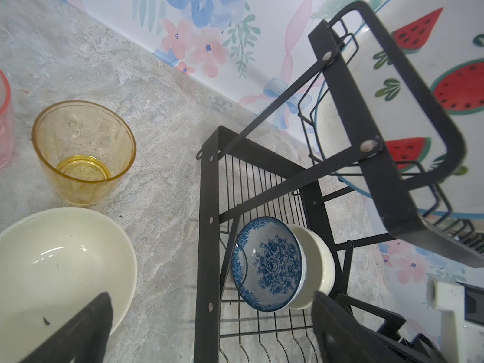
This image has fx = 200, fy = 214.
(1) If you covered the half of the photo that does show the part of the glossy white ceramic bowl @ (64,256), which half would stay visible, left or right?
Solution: right
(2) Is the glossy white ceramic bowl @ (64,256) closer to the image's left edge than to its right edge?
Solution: yes
